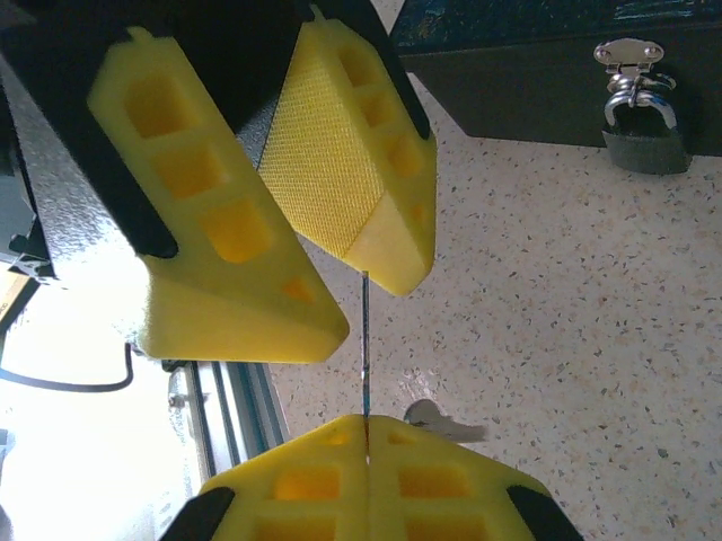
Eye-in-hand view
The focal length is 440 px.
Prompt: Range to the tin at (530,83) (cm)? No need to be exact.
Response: That's 20 cm.

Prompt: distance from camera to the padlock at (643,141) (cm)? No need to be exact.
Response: About 18 cm.

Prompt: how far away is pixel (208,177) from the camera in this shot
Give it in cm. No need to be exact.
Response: Pixel (208,177) sits about 8 cm away.

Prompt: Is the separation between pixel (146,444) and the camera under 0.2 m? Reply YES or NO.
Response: NO

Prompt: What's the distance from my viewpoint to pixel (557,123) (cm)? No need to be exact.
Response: That's 22 cm.

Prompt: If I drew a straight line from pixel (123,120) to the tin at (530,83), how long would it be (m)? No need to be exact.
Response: 0.19 m

